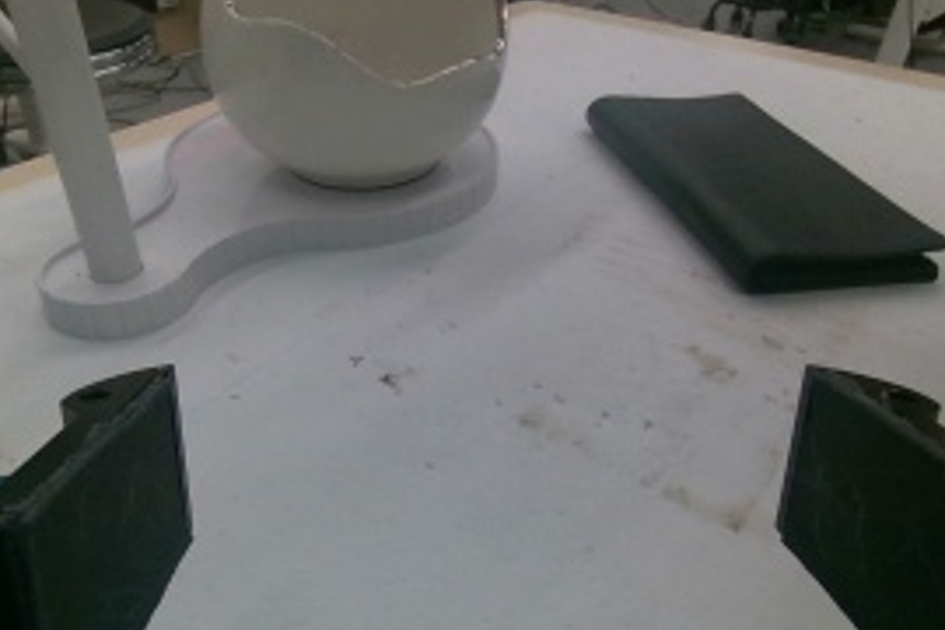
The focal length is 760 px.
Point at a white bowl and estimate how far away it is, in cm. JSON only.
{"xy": [372, 29], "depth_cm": 38.2}
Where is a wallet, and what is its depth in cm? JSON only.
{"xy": [796, 225], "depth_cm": 31.8}
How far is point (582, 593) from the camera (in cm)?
19.8
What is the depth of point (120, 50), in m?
1.026
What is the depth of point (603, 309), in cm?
30.1
